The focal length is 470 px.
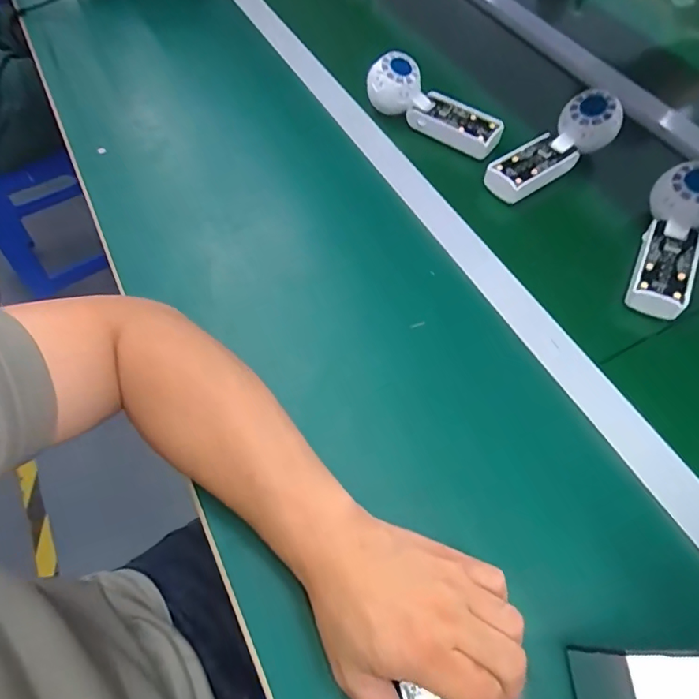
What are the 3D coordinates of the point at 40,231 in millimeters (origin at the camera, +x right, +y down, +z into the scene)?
(-866, -331, 1319)

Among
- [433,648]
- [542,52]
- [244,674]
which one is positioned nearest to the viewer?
[433,648]

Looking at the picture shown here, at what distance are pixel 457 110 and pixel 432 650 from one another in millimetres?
546

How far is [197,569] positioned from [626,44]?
1.25 meters

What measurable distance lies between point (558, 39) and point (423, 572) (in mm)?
1485

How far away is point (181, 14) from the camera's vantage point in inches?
25.61

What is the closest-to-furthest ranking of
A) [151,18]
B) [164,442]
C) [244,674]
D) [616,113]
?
[164,442] → [244,674] → [616,113] → [151,18]

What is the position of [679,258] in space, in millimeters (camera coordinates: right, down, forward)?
(308, -85, 439)

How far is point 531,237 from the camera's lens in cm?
58.0

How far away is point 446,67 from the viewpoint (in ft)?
4.68

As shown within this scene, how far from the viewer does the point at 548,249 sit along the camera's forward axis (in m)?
0.59

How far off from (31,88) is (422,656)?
960mm

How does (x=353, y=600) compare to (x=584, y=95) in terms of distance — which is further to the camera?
(x=584, y=95)

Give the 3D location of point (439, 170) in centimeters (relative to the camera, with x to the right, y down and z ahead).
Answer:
(11.1, -22.0, 57.9)

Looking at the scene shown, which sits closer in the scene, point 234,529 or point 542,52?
point 234,529

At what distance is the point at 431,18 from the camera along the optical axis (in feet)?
4.31

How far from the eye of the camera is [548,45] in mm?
1290

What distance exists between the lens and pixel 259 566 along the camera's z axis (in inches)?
12.63

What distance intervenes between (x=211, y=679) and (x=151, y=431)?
0.29m

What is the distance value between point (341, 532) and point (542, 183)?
1.406ft

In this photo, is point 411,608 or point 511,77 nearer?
point 411,608

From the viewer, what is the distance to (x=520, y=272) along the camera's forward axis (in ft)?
1.99

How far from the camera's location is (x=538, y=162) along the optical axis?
51.3 centimetres
